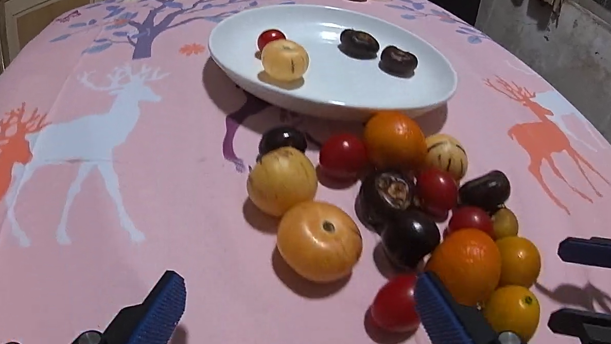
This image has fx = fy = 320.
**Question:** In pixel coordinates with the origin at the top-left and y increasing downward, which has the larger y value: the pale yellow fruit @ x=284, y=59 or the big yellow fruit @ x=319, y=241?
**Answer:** the big yellow fruit

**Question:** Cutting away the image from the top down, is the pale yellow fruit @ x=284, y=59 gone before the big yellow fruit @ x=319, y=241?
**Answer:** yes

